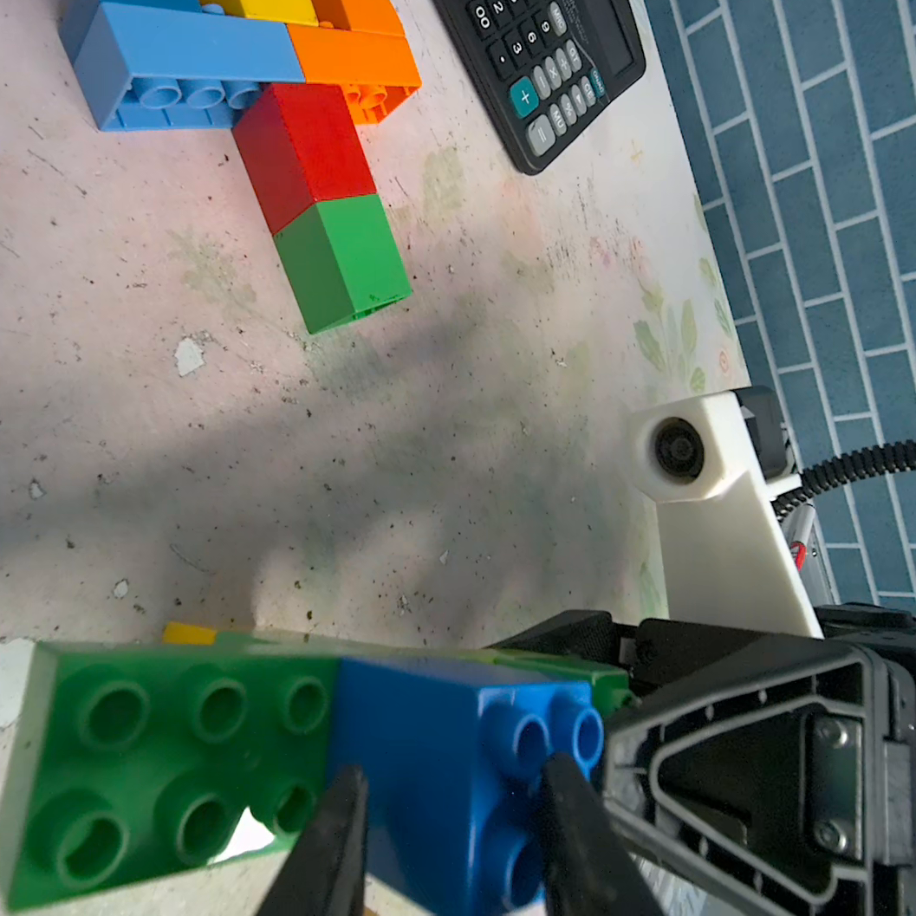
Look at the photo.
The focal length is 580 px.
distance from fingertips to the blue brick at (432, 738) - 0.6 centimeters
